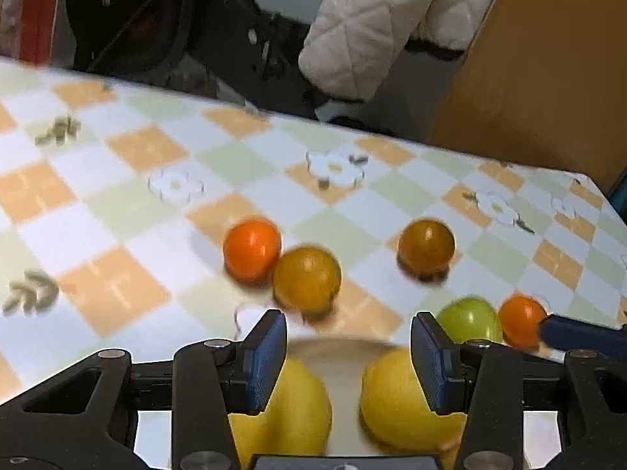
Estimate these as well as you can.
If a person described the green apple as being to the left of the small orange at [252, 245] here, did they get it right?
no
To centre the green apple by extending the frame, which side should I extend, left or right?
right
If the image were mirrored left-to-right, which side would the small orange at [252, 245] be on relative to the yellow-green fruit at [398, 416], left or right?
right
